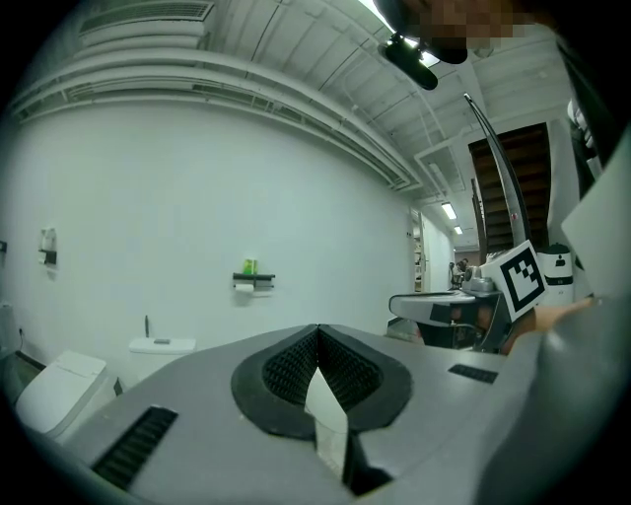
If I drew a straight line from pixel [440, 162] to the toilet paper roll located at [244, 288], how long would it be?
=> roughly 122.4 inches
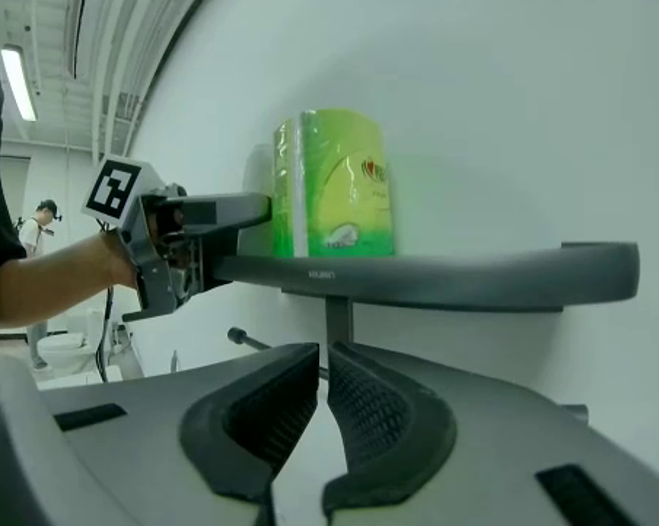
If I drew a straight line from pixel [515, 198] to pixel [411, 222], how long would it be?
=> roughly 3.3 inches
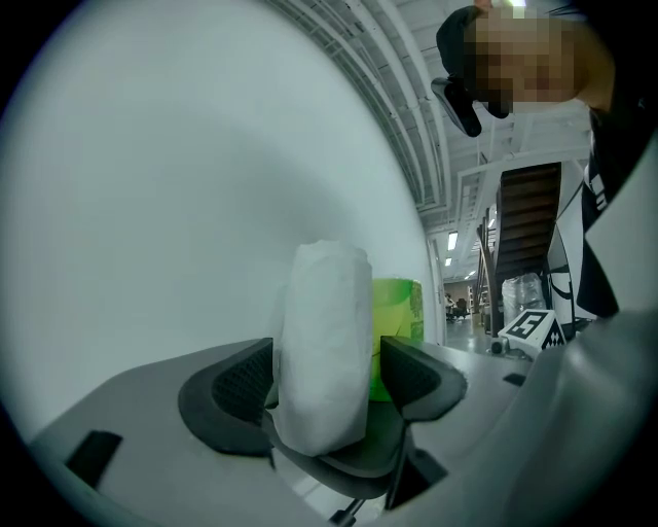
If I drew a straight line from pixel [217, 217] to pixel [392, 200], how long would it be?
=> roughly 23.8 inches
